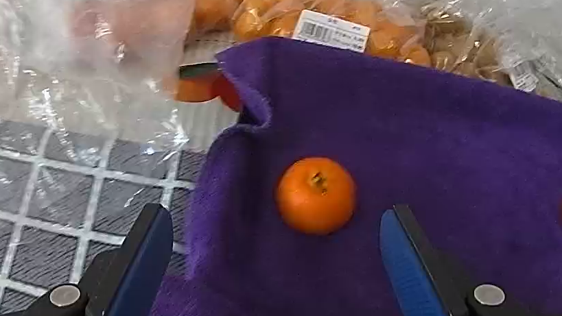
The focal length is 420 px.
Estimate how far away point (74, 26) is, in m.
0.253
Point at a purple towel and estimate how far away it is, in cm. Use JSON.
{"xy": [421, 177], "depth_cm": 26.4}
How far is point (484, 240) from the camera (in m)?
0.233
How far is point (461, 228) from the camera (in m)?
0.238
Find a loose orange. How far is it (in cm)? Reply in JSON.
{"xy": [316, 195], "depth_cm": 20.8}
